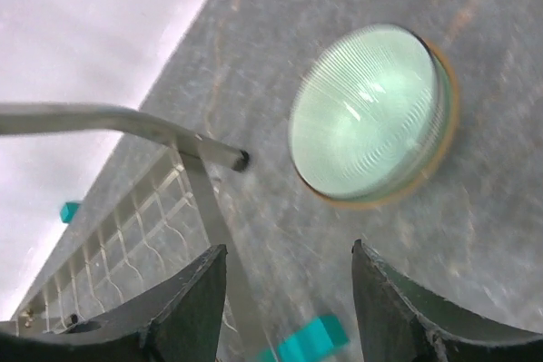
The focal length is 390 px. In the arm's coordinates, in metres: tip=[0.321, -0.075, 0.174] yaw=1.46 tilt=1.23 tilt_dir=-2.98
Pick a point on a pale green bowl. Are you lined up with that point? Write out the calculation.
Pale green bowl: pixel (370, 107)
Going straight down, the gripper lands at: (429, 276)
Gap right in the picture ≈ -0.021 m
Gap up in the picture ≈ 0.121 m
Picture right, in the arm's axes = (cos(yaw), sin(yaw)) = (cos(1.46), sin(1.46)) = (0.111, 0.994)
Picture up, in the arm's axes = (-sin(yaw), cos(yaw)) = (-0.994, 0.111)
Move = gap right × picture right + gap up × picture up = -0.021 × (0.111, 0.994) + 0.121 × (-0.994, 0.111) = (-0.123, -0.007) m
New position = tip + move = (0.321, -0.075) + (-0.123, -0.007) = (0.198, -0.082) m
Length of the move = √((-0.123)² + (-0.007)²) = 0.123 m
Lined up (within 0.02 m)? 0.123 ≥ 0.02, so no
